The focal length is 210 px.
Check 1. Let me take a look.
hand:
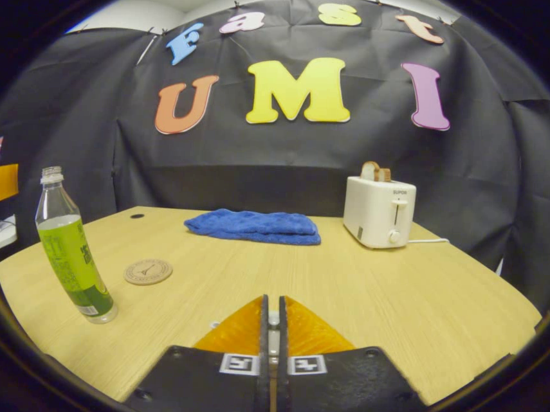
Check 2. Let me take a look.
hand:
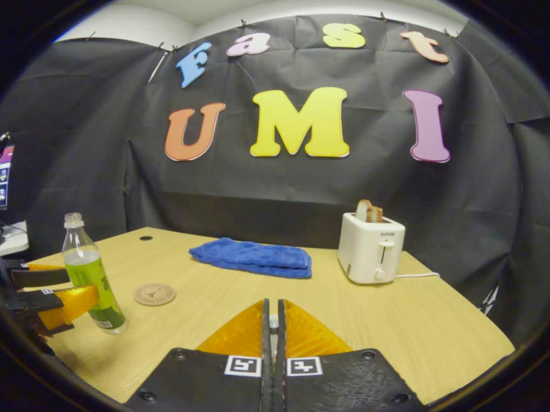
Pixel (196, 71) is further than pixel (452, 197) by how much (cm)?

Just about 30.6 cm.

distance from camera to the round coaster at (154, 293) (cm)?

Approximately 33.9 cm.

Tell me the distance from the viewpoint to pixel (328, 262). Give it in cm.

Looks like 59.7 cm.

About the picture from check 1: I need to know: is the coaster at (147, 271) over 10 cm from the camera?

yep

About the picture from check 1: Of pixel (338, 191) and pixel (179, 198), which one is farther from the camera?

Pixel (179, 198), I'd say.

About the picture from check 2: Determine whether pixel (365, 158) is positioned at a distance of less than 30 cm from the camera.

nope

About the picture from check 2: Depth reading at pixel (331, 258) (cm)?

Roughly 62.6 cm.

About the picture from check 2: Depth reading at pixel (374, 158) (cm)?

Maybe 60.0 cm.

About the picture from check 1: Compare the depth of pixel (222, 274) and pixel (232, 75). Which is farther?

Pixel (232, 75), it's more distant.

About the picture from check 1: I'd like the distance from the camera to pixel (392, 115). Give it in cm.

Somewhere near 52.7 cm.

